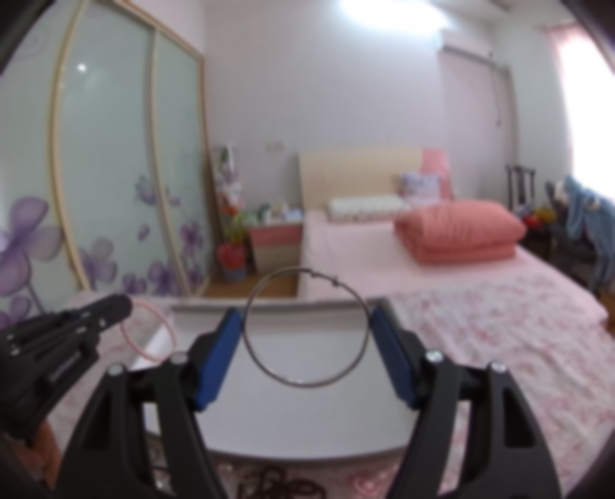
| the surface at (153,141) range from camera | 4 feet. |
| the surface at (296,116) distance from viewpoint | 6 feet. |
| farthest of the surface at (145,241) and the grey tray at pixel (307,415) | The surface at (145,241). |
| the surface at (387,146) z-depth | 7 feet. |
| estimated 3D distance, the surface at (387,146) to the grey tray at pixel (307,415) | 7 feet. |
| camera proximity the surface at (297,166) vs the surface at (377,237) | The surface at (377,237). |
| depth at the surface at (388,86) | 6 feet. |
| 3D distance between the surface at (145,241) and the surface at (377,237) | 5 feet. |
